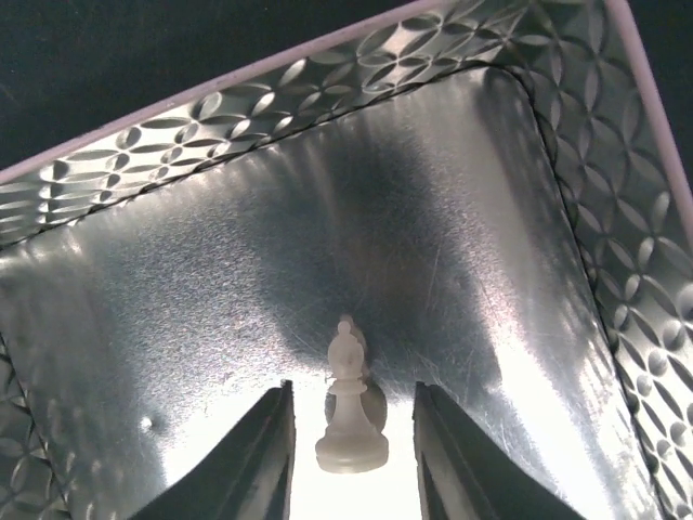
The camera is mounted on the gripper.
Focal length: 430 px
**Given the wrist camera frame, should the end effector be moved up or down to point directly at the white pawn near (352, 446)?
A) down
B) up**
A

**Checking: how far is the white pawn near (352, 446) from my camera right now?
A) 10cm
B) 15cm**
A

